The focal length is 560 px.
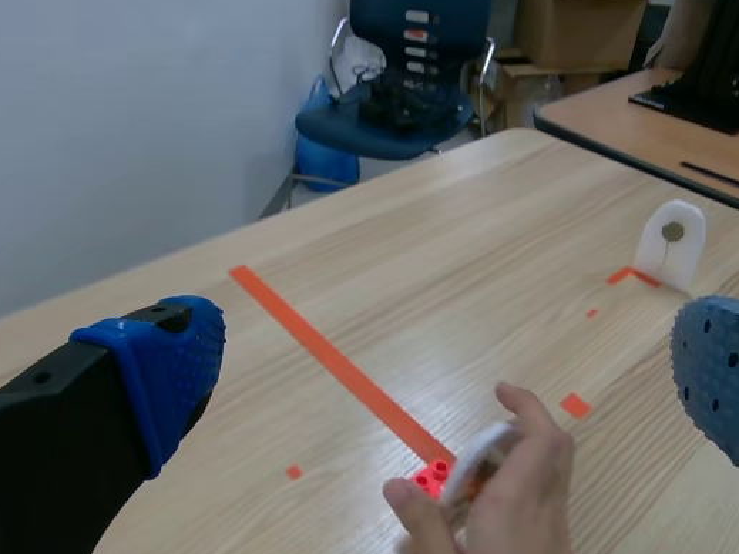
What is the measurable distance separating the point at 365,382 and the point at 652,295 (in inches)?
11.94

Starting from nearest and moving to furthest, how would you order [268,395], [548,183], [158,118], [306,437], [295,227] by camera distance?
[306,437] → [268,395] → [295,227] → [548,183] → [158,118]

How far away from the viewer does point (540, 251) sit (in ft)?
1.944

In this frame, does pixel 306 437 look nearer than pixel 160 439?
No

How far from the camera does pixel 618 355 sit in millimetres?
464

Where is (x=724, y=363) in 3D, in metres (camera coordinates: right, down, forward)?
(0.060, 0.015, 0.090)

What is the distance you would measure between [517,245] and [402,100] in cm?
116.9

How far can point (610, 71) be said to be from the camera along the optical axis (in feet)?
7.722

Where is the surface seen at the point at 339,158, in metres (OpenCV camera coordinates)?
(-0.095, -0.385, 1.858)

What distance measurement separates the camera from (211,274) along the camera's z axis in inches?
21.87

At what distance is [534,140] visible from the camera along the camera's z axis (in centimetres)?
82.9

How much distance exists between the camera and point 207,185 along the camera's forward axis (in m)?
1.456

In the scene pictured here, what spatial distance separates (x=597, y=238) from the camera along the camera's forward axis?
2.016ft

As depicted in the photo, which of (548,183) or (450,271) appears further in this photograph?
(548,183)

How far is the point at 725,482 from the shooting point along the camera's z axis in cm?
36.3

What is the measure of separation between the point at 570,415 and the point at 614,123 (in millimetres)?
634

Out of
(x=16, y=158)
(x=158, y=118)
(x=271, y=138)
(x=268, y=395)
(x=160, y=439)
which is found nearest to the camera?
(x=160, y=439)

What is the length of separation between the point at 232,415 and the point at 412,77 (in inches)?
62.55

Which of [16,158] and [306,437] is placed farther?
[16,158]

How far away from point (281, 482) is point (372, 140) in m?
1.308

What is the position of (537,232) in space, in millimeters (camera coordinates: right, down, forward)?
(189, -50, 622)

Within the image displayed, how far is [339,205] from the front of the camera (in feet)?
2.187

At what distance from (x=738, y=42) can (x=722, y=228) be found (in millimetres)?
471
